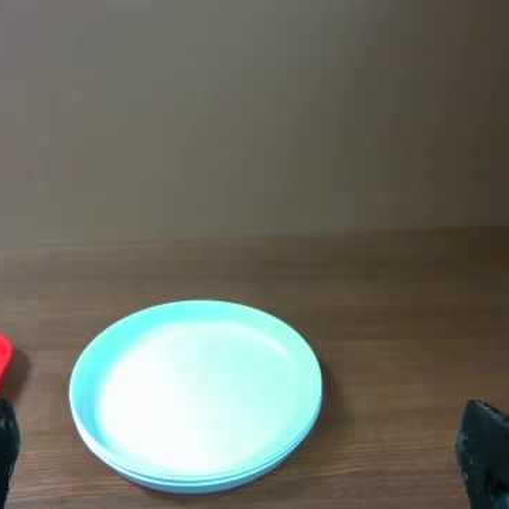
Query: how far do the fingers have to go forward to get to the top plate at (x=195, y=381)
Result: Close to 8.4 inches.
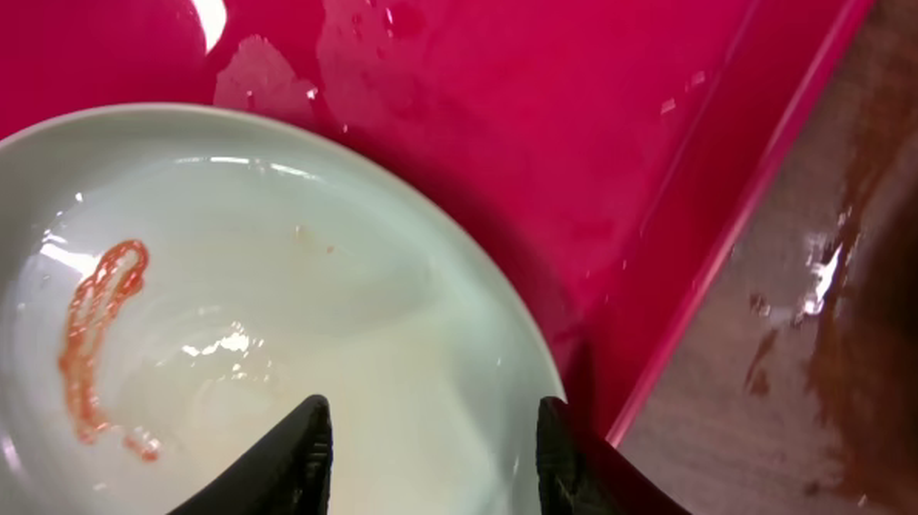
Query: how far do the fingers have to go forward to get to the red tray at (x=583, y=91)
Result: Close to 1.8 inches.
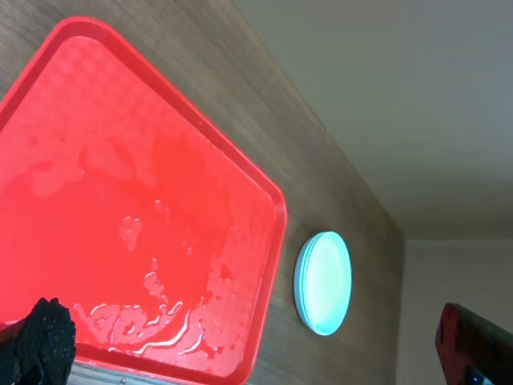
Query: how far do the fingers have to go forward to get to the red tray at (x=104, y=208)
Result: Close to 9.8 inches.
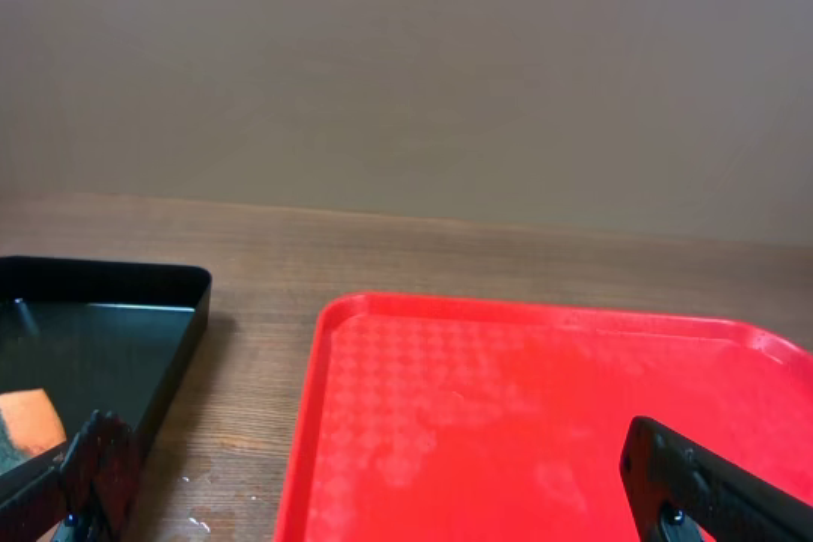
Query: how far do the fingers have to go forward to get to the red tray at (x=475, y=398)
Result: Close to 8.0 inches.
